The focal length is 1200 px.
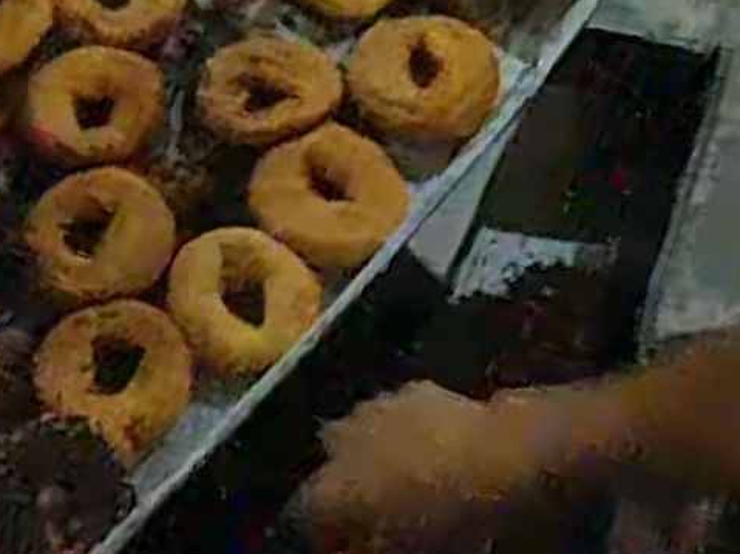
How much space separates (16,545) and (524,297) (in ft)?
1.231

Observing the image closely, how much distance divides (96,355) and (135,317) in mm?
31

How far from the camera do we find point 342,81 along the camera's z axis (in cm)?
74.7

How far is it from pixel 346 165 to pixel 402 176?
0.114ft

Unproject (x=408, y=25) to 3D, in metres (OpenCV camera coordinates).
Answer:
(0.023, -0.159, 0.751)

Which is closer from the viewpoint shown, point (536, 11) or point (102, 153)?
point (102, 153)

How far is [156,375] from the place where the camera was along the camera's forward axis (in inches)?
26.38

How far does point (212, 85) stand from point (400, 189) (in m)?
0.135

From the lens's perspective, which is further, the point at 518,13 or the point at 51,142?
the point at 518,13

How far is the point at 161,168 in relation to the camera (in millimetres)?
710

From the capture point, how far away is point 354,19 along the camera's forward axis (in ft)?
2.557

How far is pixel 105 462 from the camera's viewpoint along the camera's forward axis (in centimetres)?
64.6

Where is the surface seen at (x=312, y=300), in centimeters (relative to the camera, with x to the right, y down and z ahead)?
(-3.5, 1.2, 69.0)

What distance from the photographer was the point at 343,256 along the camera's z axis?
701mm

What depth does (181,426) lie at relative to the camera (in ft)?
2.158

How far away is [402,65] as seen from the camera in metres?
0.748

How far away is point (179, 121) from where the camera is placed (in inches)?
28.33

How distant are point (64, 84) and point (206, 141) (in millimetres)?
101

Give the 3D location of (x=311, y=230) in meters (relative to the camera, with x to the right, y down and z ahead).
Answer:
(-0.036, -0.028, 0.708)

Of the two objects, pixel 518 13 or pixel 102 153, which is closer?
pixel 102 153

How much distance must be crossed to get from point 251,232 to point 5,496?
20.1 centimetres
